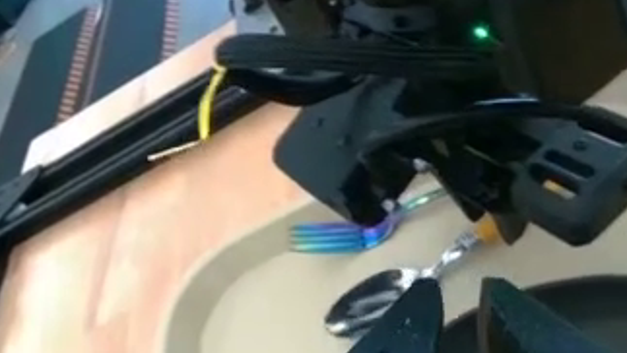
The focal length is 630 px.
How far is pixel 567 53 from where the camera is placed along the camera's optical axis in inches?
6.02

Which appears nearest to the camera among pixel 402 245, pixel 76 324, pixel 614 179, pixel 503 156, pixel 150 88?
pixel 614 179

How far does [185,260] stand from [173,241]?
0.101 ft

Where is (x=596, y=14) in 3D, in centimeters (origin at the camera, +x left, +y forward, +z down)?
(-7.1, 15.1, -4.1)

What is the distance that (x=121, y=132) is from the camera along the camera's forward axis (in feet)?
2.12

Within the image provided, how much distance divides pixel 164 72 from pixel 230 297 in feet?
1.18

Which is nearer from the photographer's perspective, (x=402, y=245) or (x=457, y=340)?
(x=457, y=340)

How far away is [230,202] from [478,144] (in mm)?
311

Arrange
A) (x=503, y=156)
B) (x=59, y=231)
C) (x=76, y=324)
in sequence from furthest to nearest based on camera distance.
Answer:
1. (x=59, y=231)
2. (x=76, y=324)
3. (x=503, y=156)

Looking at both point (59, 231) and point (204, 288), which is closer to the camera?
point (204, 288)

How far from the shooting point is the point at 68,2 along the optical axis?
14.647ft

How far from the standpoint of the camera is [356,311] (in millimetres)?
365

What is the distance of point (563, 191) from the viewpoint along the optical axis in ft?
0.68

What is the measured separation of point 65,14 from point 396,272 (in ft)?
14.53

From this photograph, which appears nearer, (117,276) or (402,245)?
(402,245)

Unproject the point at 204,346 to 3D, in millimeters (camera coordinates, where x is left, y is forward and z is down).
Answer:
(70, 419, 111)

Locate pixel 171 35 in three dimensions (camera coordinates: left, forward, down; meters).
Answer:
(0.677, 3.234, -0.684)

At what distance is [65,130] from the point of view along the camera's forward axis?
754mm

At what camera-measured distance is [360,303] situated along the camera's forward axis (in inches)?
14.38

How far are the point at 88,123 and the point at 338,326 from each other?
471 mm

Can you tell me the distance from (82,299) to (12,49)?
14.483ft

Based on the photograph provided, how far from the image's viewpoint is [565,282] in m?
0.25

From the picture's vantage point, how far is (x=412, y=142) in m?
0.23
